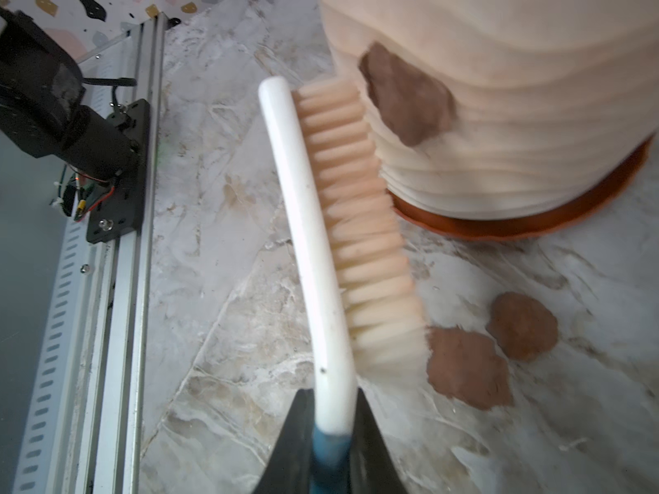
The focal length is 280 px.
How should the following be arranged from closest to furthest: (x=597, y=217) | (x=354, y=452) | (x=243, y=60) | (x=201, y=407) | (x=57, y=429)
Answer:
1. (x=354, y=452)
2. (x=597, y=217)
3. (x=201, y=407)
4. (x=57, y=429)
5. (x=243, y=60)

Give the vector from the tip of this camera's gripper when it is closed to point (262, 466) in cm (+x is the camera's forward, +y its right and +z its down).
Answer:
(10.5, -4.9, 9.8)

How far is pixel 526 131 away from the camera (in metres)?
0.111

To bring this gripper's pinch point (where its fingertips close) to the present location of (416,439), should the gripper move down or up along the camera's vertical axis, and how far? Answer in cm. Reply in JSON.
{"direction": "down", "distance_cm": 6.7}

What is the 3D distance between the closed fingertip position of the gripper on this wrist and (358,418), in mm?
23

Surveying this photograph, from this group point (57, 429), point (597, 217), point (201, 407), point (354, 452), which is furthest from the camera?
point (57, 429)

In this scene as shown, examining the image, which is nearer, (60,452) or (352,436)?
(352,436)

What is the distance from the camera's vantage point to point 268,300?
245mm

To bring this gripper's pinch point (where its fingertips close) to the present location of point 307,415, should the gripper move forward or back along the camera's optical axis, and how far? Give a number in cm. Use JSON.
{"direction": "back", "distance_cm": 1.7}

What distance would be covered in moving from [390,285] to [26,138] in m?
0.384

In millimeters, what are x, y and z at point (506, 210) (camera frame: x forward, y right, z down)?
(170, 109, -21)

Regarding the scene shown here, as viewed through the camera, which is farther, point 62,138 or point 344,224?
point 62,138

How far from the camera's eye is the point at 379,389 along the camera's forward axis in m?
0.197

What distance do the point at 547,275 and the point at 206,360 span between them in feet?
0.896

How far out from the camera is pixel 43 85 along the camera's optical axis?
0.252m

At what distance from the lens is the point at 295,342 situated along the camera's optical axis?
22.5cm

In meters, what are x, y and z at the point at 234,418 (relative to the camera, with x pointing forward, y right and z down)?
(0.218, -0.074, 0.125)

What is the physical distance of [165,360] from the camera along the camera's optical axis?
0.253 m

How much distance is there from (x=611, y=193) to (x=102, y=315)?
0.445m

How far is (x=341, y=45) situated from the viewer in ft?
0.408

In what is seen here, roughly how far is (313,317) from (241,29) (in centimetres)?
47.9

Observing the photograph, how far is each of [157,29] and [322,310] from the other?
0.626 metres

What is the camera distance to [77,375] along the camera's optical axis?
27.0 centimetres

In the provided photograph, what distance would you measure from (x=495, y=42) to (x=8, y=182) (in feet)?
2.139

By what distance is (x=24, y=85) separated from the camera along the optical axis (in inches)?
9.45

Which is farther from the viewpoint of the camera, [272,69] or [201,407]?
[272,69]

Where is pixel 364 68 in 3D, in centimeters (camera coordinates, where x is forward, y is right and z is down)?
(12.2, 1.6, -7.4)
